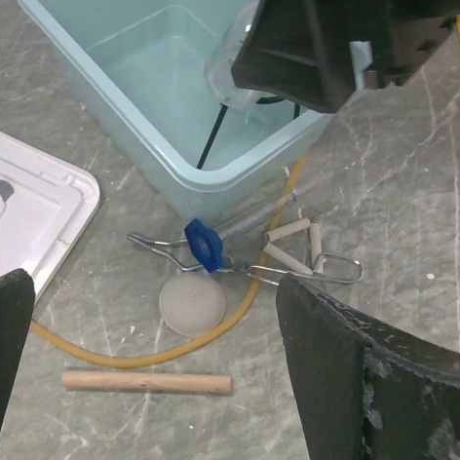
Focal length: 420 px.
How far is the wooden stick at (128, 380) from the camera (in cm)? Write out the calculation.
Physical span ≈ 15.0 cm
Edge pixels: (61, 379), (231, 384)
Span in pixels = √((231 - 61)² + (384 - 379)²) = 170 px
Distance from the camera = focal length × physical span / span in pixels = 420 × 15.0 / 170 = 37.1 cm
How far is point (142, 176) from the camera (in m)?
0.471
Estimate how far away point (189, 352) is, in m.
0.395
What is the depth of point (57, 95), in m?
0.517
